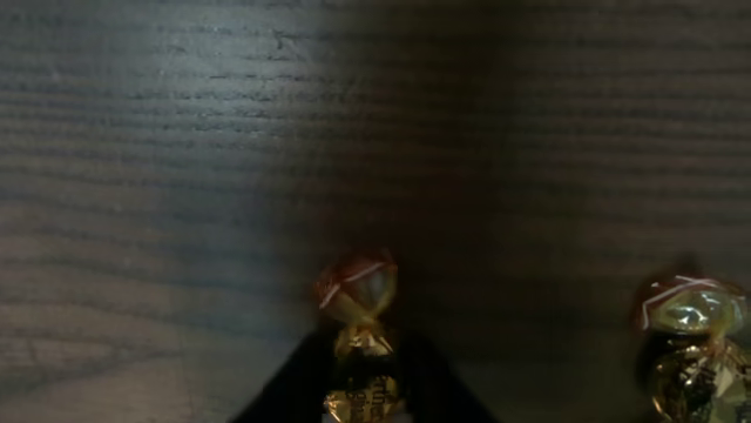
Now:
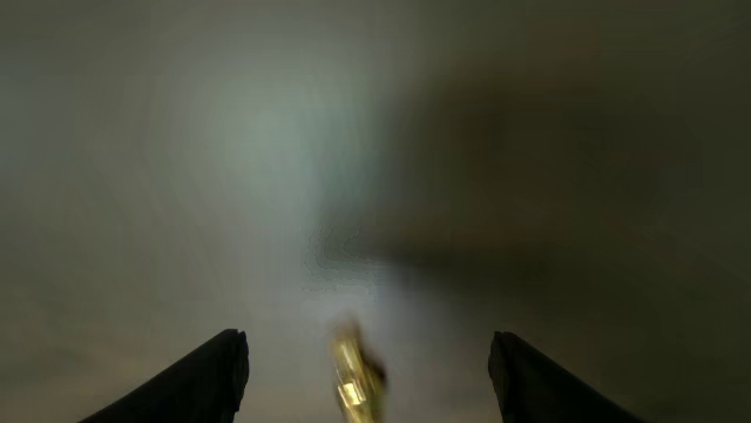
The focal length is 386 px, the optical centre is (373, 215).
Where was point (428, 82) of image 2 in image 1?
out of view
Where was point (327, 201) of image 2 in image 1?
out of view
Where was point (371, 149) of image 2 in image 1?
out of view
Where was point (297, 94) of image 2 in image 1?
out of view
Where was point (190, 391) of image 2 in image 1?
on the gripper
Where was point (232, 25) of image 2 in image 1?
out of view
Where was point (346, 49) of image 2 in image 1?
out of view
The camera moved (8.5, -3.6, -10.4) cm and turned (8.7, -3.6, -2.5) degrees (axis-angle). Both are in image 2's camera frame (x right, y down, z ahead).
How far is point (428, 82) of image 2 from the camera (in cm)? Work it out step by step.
In image 1: out of view, so can't triangulate
Depth by eye ~ 16.3 cm
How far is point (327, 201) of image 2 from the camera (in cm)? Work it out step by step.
In image 1: out of view, so can't triangulate
Depth by eye ~ 17.4 cm
